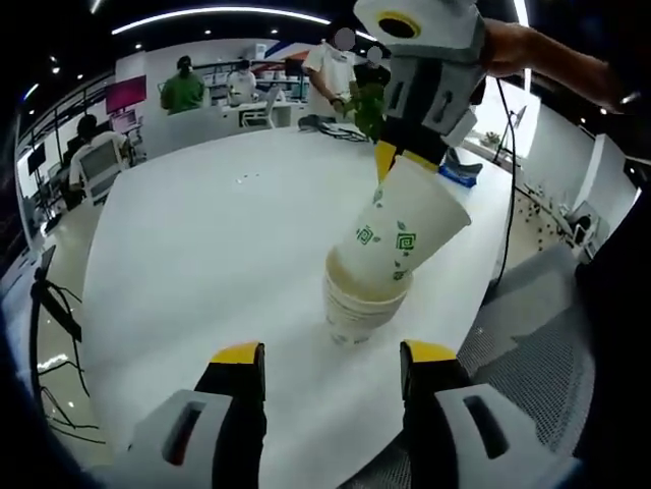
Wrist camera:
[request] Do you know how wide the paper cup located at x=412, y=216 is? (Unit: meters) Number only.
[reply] 0.057
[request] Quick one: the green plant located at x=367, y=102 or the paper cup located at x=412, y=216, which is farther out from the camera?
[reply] green plant
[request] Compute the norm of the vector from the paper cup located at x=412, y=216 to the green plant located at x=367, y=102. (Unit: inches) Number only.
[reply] 31.4
